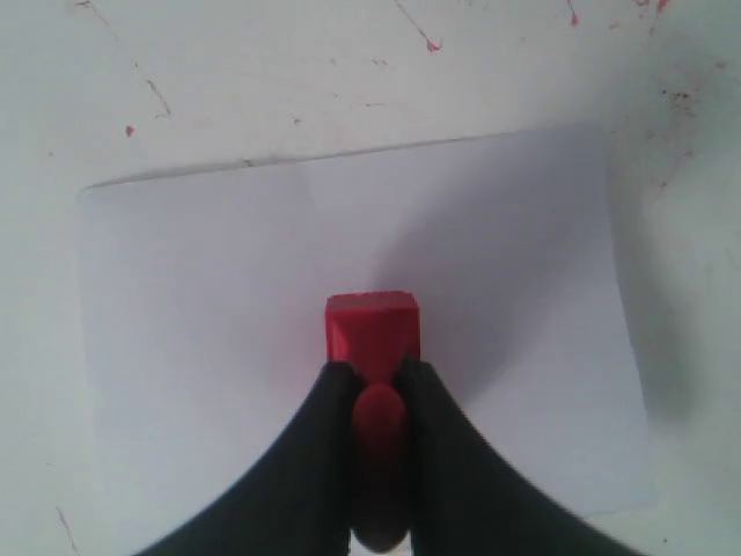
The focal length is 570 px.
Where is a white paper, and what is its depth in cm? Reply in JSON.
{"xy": [208, 290], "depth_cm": 15.8}
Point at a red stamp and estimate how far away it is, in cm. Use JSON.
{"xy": [371, 329], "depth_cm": 11.6}
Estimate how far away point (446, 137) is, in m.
0.158
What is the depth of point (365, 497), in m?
0.100
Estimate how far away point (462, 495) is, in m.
0.071
